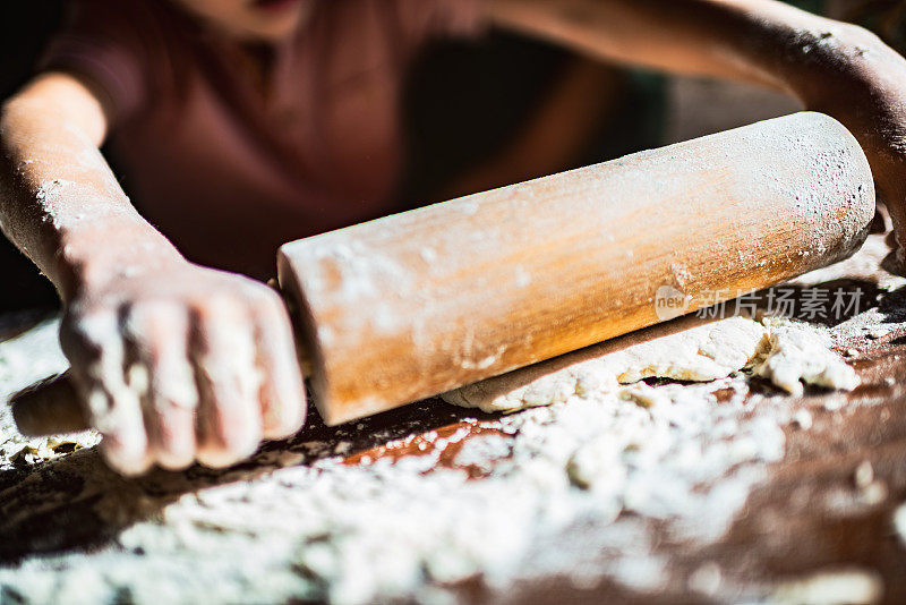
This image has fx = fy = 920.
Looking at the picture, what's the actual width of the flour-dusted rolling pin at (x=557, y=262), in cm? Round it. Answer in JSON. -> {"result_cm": 6}
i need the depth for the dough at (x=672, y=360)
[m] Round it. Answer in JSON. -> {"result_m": 0.34}
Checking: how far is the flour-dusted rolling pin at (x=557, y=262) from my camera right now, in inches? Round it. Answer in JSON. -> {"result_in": 12}
